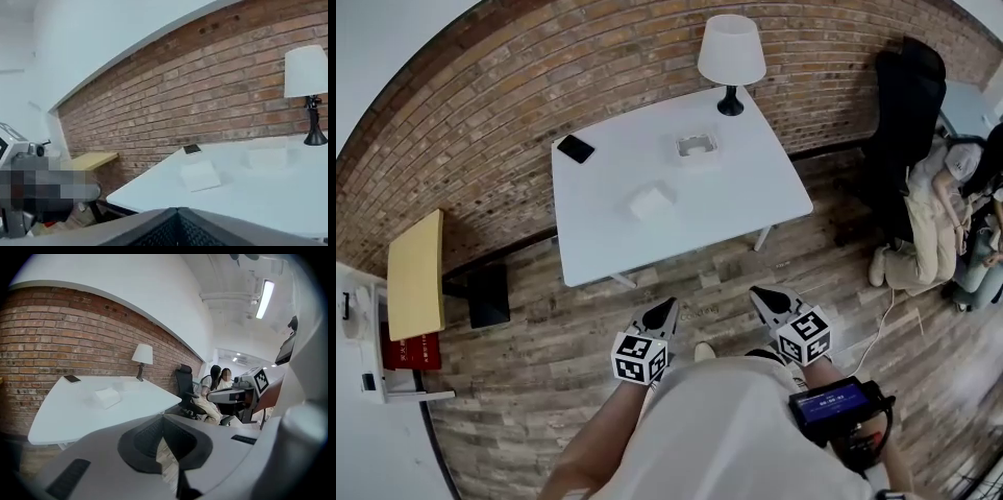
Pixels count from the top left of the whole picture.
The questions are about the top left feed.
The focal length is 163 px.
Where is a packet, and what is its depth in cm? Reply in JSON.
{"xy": [200, 174], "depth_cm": 46.0}
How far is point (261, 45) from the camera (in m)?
0.670
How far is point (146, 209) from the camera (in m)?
0.435
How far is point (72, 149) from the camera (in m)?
2.113
